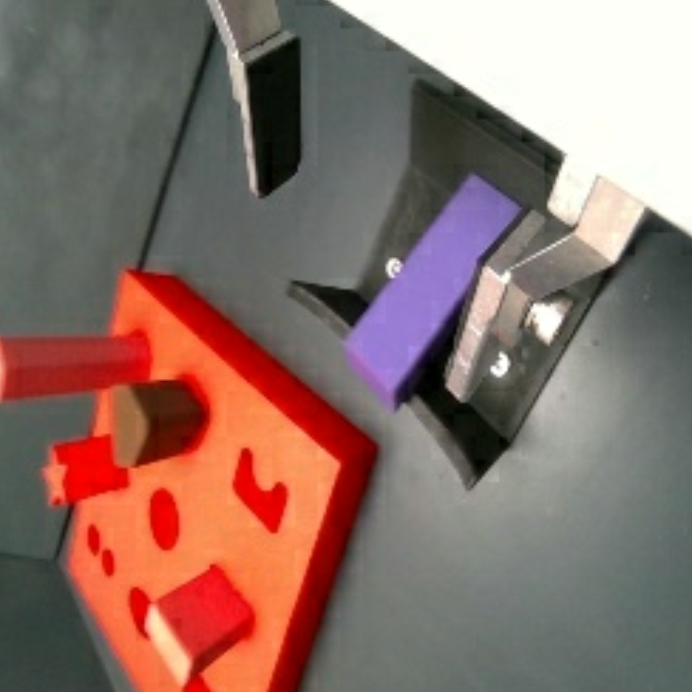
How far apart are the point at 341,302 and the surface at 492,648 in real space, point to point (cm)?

17.5

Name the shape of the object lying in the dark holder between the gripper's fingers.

Rectangular block

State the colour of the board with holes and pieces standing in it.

The board is orange-red.

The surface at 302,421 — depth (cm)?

27.5

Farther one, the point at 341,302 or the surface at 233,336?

surface at 233,336

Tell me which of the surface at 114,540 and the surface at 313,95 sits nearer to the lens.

surface at 313,95

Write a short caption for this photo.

Gripper over a block and pegboard

